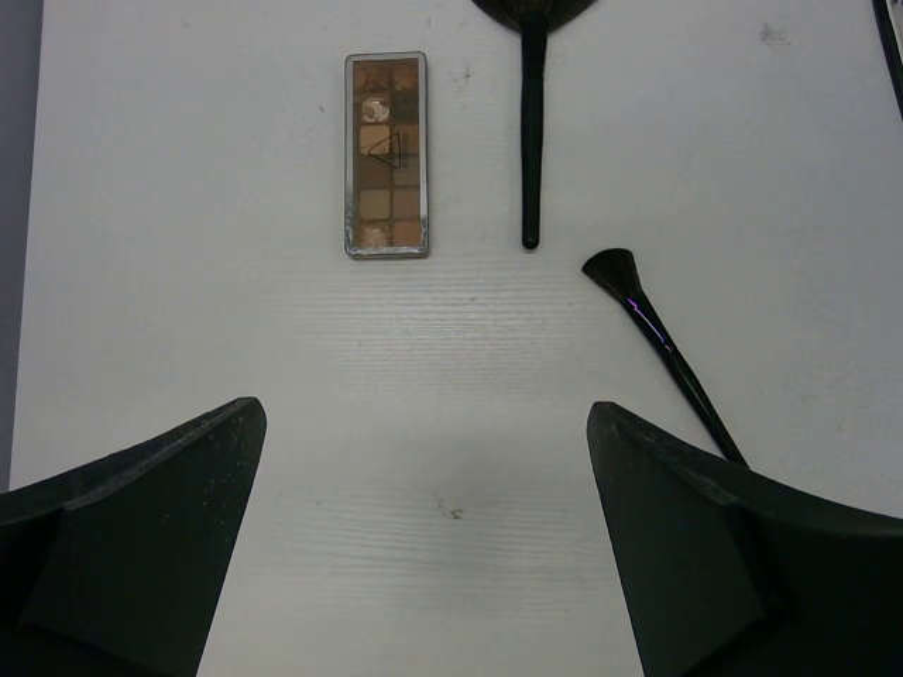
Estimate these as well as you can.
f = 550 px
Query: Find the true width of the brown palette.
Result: 49mm
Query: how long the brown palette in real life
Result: 130mm
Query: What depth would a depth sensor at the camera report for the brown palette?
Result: 337mm
